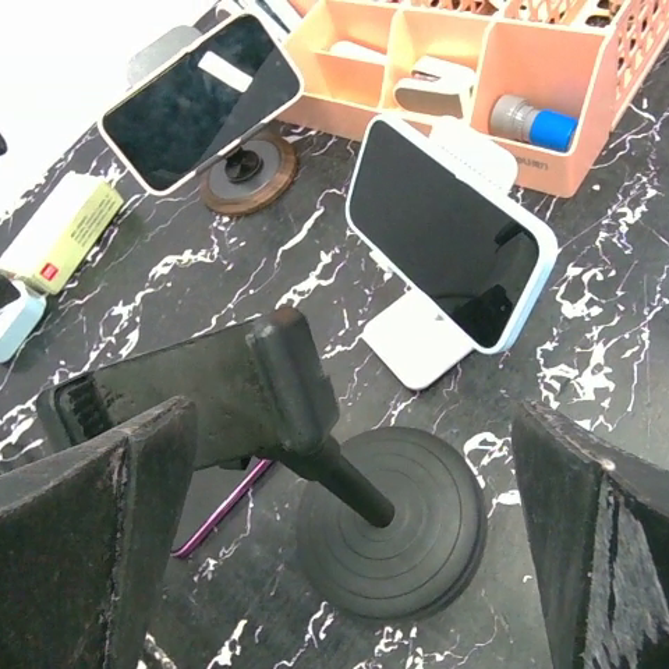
Operator: What's the end-to-end length of the dark phone at (191, 112), in cm? Just the number.
Robot: 14.8
Operator: How far is it from the orange desk organizer at (560, 52) over to the dark phone at (191, 112), in cm? Just the number.
Robot: 27.3
